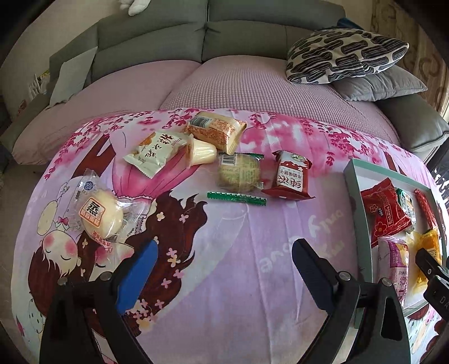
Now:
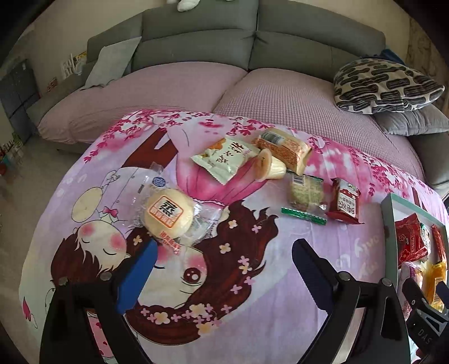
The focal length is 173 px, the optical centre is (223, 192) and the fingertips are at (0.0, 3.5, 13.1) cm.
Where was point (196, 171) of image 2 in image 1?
[128, 169]
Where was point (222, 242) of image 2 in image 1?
[151, 236]
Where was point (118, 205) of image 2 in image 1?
[68, 213]
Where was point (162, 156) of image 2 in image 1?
[102, 161]
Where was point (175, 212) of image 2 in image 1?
[98, 211]
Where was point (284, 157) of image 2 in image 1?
[214, 139]
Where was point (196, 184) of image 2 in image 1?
[128, 182]
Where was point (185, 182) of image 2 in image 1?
[119, 182]
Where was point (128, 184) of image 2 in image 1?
[75, 193]
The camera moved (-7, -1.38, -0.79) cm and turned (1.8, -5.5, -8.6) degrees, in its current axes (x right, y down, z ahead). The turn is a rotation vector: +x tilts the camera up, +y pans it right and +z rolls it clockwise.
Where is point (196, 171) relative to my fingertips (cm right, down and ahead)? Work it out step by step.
Same point in image 1: (128, 169)
Lens distortion: too large to triangulate
Depth by eye ≈ 24.4 cm
Right of the camera ≈ -3.9 cm
Down from the camera ≈ -3.1 cm
From the fingertips = (right, down, depth) − fingertips = (-3.9, -3.1, 24.4) − (0.0, 3.5, 13.1) = (-3.9, -6.6, 11.3) cm
If I closed now, would that point be between the fingertips? no
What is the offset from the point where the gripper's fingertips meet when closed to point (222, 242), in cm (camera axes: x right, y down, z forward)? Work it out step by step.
Same point in image 1: (151, 236)
Lens distortion: too large to triangulate
Depth by eye ≈ 19.2 cm
Right of the camera ≈ -0.2 cm
Down from the camera ≈ 5.7 cm
From the fingertips = (right, down, depth) − fingertips = (-0.2, 5.7, 19.2) − (0.0, 3.5, 13.1) = (-0.2, 2.2, 6.1) cm
If I closed now, would that point be between the fingertips? no
